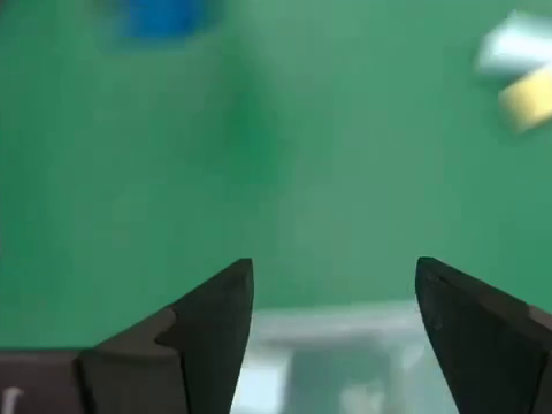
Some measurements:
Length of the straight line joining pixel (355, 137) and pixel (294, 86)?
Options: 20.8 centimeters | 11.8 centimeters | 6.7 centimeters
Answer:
6.7 centimeters
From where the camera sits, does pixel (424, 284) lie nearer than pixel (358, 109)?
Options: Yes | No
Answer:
Yes
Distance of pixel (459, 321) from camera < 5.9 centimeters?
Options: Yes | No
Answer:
No
